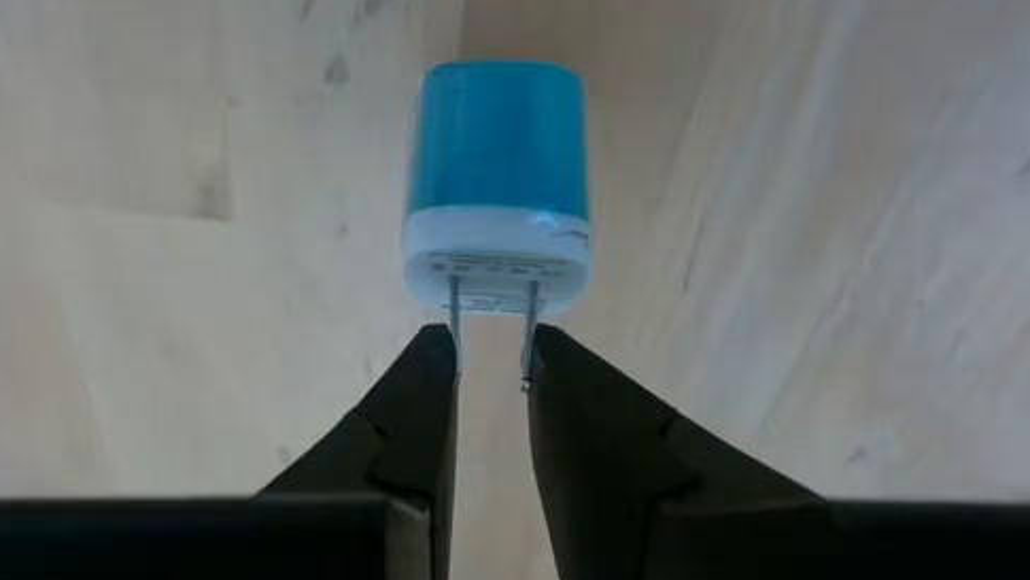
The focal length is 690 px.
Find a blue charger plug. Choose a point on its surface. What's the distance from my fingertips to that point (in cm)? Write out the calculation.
Where the fingertips would meet: pixel (487, 350), depth ≈ 11.0 cm
Blue charger plug: pixel (502, 179), depth ≈ 10.4 cm
Ahead = object depth − fingertip depth = 10.4 − 11.0 = -0.6 cm
Right of the fingertips ≈ 0.2 cm
Down from the fingertips ≈ -2.7 cm
Total distance = √(ahead² + right² + down²) = √((-0.6)² + 0.2² + (-2.7)²) = 2.8 cm
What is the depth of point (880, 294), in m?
0.166
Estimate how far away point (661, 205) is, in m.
0.153
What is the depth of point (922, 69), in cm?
13.0
